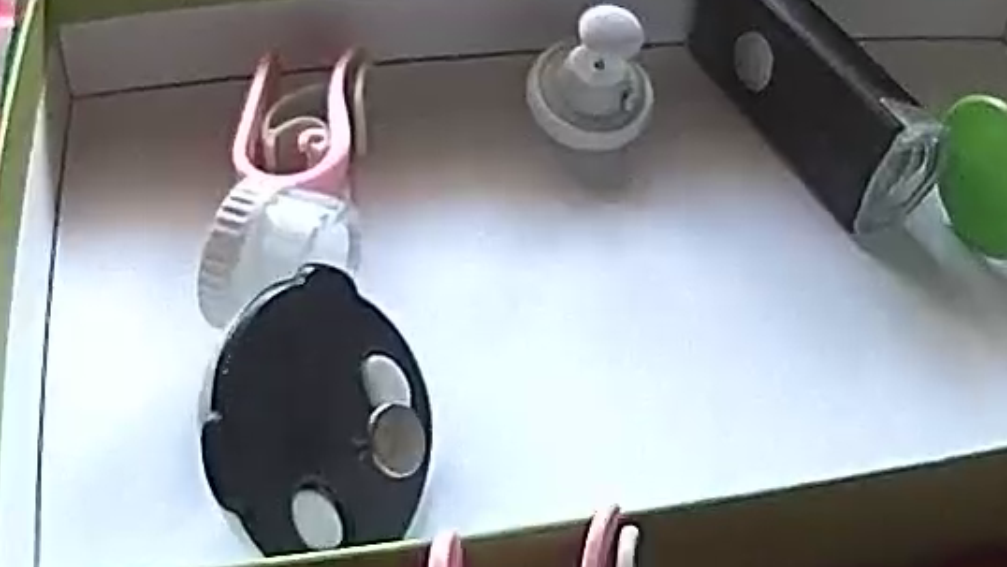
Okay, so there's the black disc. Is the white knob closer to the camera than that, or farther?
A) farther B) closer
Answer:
A) farther
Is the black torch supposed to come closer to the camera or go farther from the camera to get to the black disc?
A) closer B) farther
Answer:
A) closer
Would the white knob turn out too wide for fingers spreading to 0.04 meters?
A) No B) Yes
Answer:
A) No
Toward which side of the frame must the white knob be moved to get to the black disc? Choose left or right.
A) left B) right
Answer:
A) left
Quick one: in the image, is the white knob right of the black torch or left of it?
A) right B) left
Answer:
B) left
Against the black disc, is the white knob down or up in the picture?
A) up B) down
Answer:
A) up
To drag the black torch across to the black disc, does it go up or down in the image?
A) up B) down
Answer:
B) down
